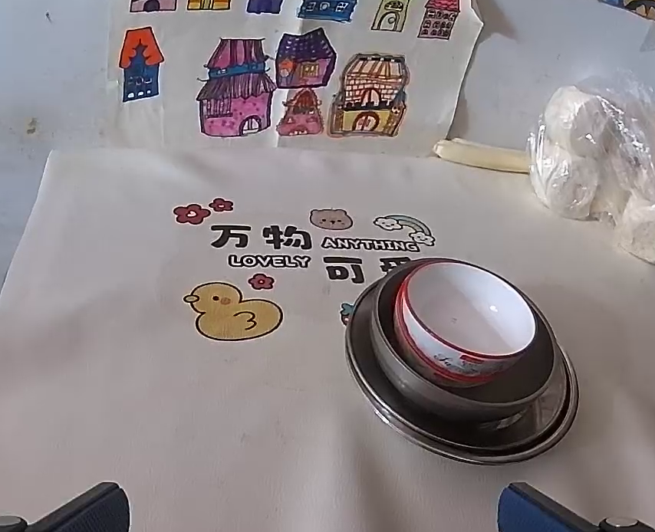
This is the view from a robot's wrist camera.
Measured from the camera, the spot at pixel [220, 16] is 516 millimetres away.
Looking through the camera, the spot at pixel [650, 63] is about 620 millimetres away.
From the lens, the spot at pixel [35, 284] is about 401 millimetres away.
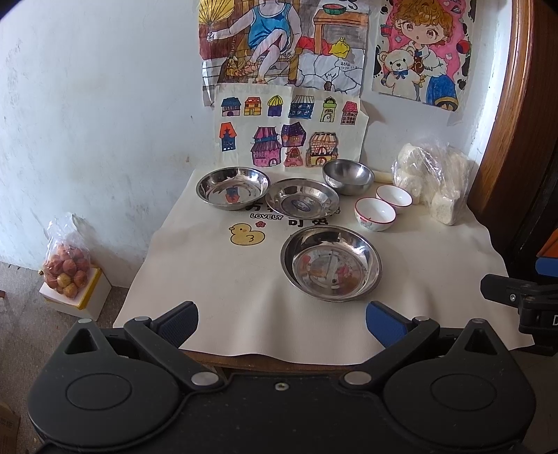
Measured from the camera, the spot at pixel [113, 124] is 571 millimetres away.
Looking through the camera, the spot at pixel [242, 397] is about 53 millimetres away.
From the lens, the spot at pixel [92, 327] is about 74 millimetres away.
